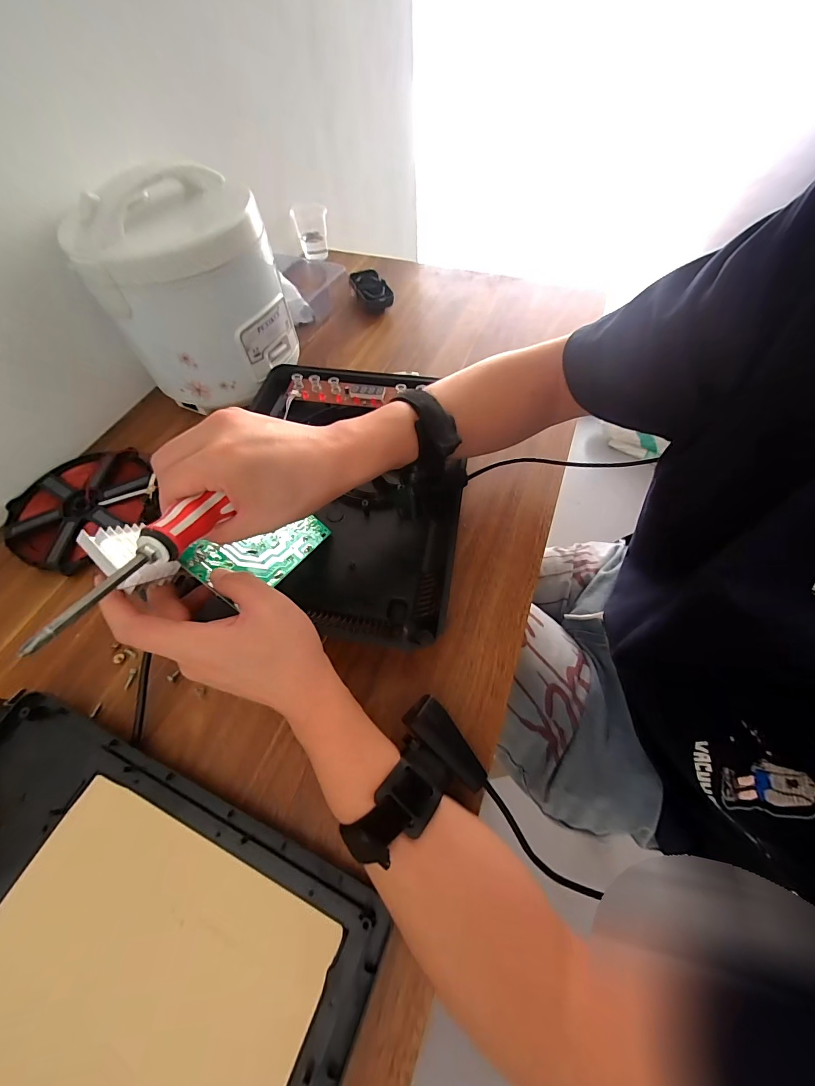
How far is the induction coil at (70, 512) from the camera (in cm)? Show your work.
Opposite edges: (14, 555), (147, 460)
Real span ≈ 19.3 cm
Apparent span = √((147 − 14)² + (555 − 460)²) = 163 px
Focal length ≈ 380 px
Distance from the camera = focal length × real span ÷ apparent span = 380 × 19.3 ÷ 163 = 45.0 cm
